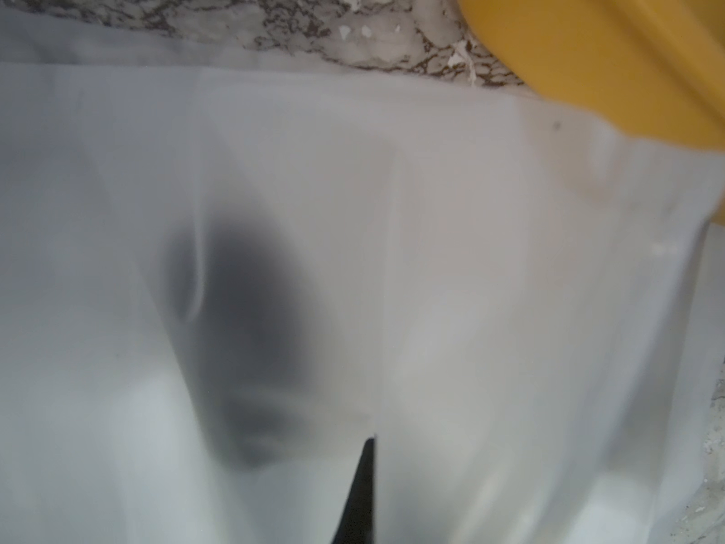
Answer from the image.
- distance the surface at (710, 311) to the surface at (270, 69): 290 mm
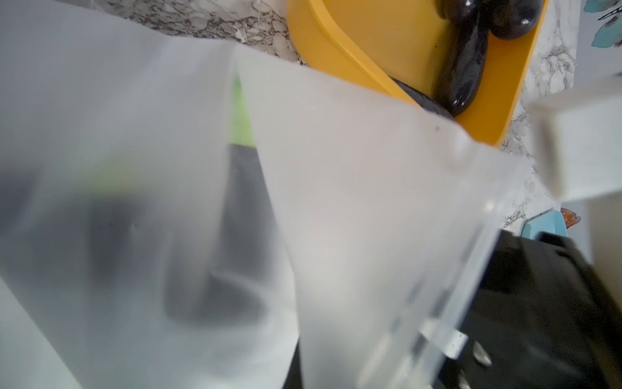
- distance the surface at (566, 31) to the surface at (225, 36): 632 mm
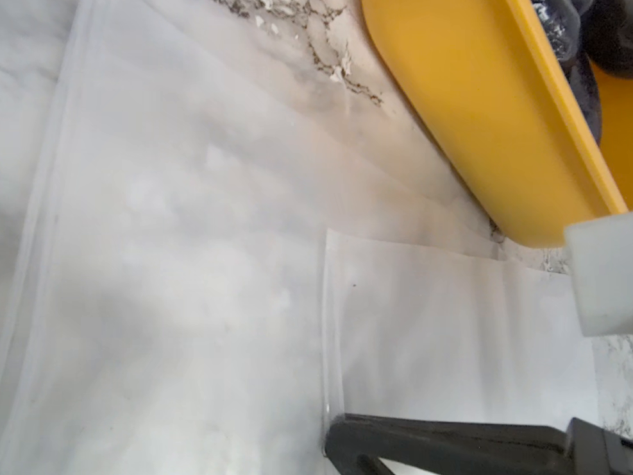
- distance the surface at (538, 108) to the surface at (228, 94): 148 mm
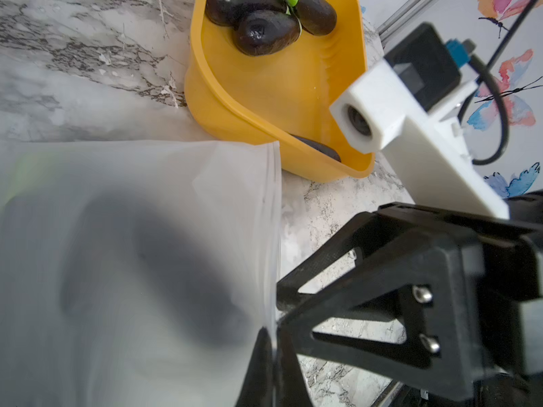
- distance the surface at (318, 368) to the surface at (432, 57): 292 mm
